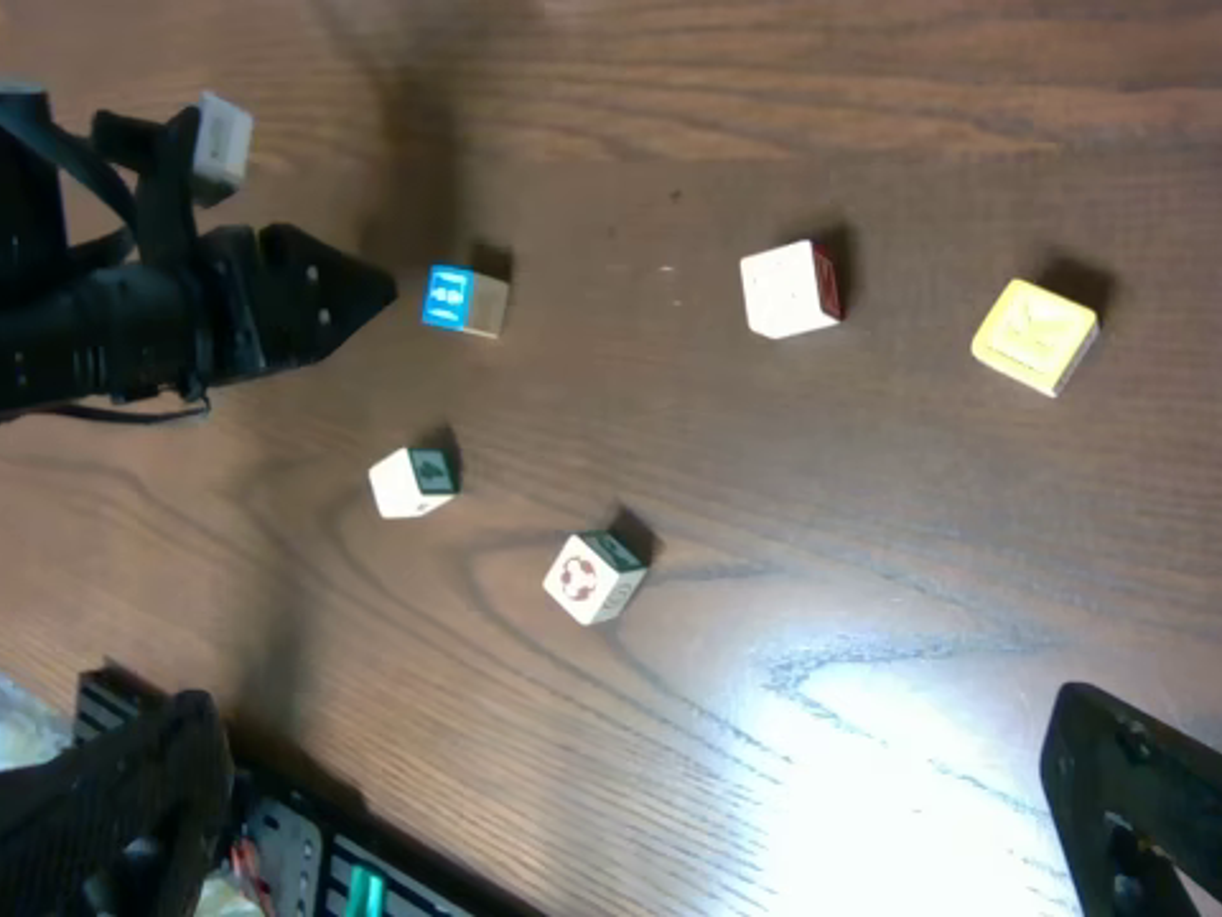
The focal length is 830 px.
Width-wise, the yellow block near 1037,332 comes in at 3.2 cm.
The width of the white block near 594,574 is 3.8 cm.
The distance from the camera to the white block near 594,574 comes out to 37.1 cm.
